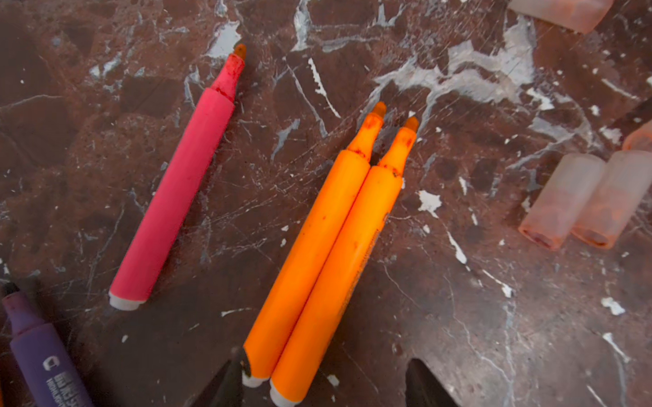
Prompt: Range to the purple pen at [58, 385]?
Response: 12.9cm.

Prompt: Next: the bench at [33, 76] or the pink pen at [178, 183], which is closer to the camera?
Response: The pink pen.

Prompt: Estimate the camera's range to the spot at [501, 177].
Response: 13.3cm.

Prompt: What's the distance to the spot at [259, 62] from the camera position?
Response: 15.1cm.

